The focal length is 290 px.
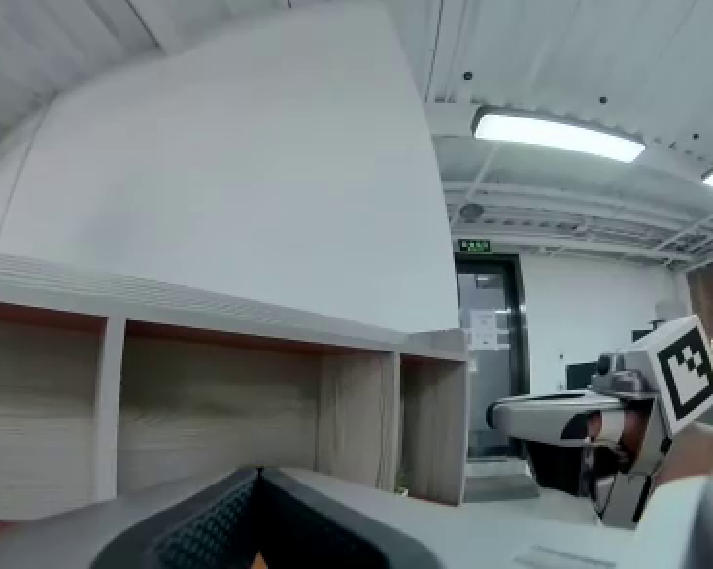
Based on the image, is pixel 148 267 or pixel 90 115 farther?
pixel 90 115

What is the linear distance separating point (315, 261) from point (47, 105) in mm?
2058

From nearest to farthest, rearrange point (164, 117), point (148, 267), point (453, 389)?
1. point (453, 389)
2. point (148, 267)
3. point (164, 117)

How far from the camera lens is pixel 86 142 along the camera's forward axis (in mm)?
898

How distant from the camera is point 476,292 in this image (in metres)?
3.62

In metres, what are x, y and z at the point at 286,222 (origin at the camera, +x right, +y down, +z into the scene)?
(-0.174, -0.165, 0.750)

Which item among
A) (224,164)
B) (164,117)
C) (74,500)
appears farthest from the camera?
(164,117)

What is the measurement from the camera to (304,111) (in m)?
0.88

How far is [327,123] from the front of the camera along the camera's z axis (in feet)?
2.84

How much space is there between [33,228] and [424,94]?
7.433 feet

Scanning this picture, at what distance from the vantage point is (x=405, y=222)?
29.81 inches

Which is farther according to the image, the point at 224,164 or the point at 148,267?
the point at 224,164

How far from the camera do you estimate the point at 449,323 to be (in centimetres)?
69.2

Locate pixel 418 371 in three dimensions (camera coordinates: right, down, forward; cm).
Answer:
(13.1, 17.3, 60.0)

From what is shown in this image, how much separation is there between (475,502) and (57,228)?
3.75 metres

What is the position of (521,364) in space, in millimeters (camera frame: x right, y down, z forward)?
(1948, 843, 3358)

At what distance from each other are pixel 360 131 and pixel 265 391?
79.0 cm

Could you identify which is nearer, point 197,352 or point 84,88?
point 197,352

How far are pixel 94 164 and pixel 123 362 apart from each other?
1.18m

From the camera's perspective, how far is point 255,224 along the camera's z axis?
74.9cm

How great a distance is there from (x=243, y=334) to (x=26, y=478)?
0.26 m

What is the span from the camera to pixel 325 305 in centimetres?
68.4

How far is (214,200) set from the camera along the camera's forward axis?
0.78m
